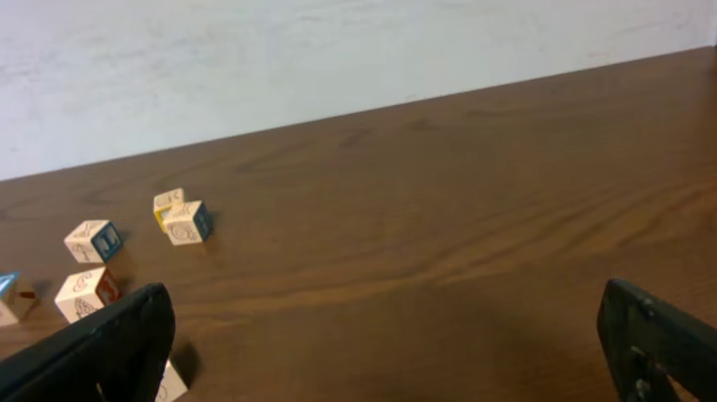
From the end effector fingertips to the cube at (187,222) it is 34 cm.
From the end effector fingertips to the block at (90,289) it is 33 cm.
